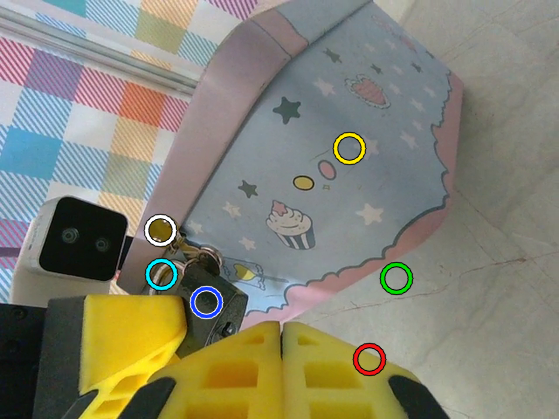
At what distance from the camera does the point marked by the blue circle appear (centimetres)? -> 12.4 cm.
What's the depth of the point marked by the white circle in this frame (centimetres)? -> 13.7 cm.
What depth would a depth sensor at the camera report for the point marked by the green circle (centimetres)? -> 18.7 cm.
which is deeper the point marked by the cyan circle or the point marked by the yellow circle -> The point marked by the cyan circle.
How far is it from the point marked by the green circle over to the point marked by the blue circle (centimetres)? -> 11.0 cm.
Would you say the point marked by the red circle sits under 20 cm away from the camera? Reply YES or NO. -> YES.
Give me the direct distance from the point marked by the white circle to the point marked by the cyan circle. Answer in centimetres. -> 2.1 cm.
